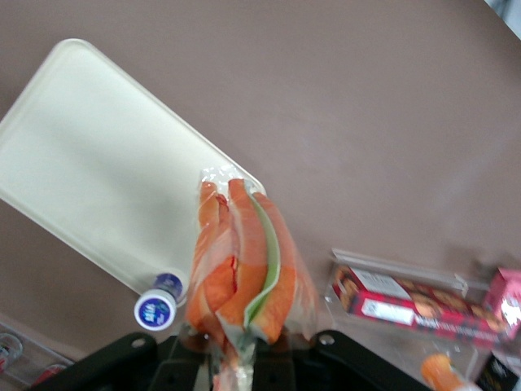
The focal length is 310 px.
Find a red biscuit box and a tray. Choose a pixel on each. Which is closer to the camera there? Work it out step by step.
Red biscuit box: pixel (369, 295), depth: about 42.7 cm
Tray: pixel (102, 164), depth: about 48.3 cm
Comparison: 42.7 < 48.3
Closer to the camera: red biscuit box
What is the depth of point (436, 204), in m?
0.533
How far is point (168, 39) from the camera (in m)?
0.463
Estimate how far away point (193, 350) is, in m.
0.098
